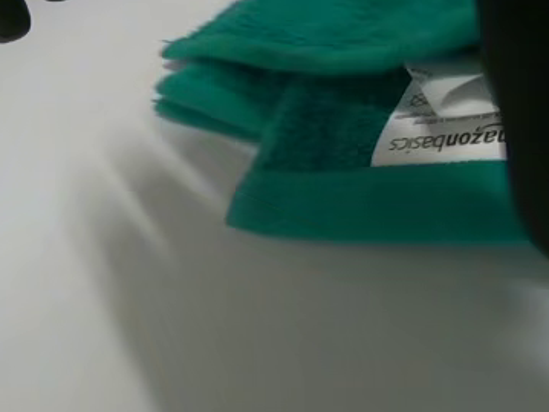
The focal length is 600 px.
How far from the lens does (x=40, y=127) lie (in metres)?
0.30

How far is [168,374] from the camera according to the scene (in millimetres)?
164

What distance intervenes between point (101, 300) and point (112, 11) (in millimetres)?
261

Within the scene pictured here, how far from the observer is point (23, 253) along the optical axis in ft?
0.75

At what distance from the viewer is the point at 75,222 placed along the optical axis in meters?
0.23

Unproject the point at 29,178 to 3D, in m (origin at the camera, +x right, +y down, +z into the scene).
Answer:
(-0.113, -0.013, 0.270)

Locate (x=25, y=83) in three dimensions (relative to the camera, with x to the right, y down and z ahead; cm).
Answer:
(-15.7, -7.7, 36.4)

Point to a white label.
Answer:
[442, 123]

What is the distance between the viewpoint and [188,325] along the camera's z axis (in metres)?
0.17

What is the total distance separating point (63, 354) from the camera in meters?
0.18

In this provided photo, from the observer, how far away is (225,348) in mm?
164

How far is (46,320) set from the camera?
19.5cm

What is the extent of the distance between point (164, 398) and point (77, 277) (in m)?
0.07
